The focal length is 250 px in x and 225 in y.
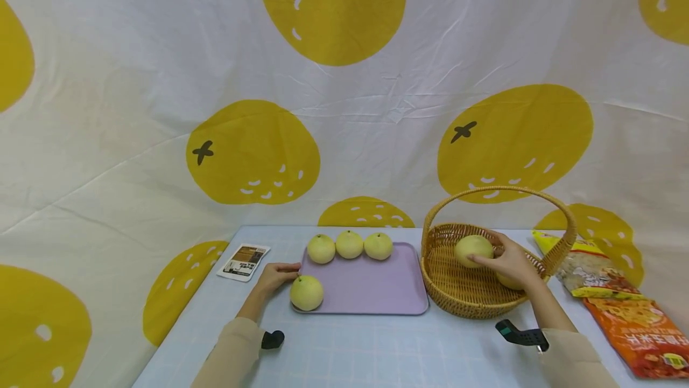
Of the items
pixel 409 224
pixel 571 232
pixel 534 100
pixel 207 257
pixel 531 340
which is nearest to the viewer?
pixel 531 340

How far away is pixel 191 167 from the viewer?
0.57 metres

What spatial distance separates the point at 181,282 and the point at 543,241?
2.960 ft

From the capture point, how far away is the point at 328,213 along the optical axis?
2.537 ft

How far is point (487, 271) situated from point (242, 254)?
2.100ft

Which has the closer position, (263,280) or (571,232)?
(571,232)

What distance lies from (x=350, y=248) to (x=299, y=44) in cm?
52.1

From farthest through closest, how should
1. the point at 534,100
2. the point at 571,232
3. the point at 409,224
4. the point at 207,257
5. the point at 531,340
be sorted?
1. the point at 409,224
2. the point at 207,257
3. the point at 534,100
4. the point at 571,232
5. the point at 531,340

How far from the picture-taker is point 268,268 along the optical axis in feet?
1.93

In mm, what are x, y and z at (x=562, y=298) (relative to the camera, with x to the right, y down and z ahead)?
(479, 259, 552)

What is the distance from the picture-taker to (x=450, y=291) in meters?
0.56

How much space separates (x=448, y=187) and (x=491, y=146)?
147 millimetres

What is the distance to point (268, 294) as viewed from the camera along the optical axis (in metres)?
0.55

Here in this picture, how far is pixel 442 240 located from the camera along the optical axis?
681 mm

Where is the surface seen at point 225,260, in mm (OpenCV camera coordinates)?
(-330, 208, 688)

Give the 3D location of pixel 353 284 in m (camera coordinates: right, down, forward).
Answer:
(0.020, 0.244, 0.599)

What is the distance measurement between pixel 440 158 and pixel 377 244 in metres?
0.28

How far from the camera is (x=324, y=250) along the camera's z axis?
0.64 metres

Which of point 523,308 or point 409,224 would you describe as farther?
point 409,224

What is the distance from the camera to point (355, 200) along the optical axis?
2.392 ft

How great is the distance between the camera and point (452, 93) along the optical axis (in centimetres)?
51.1

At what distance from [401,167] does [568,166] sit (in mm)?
406

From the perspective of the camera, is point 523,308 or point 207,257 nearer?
point 523,308
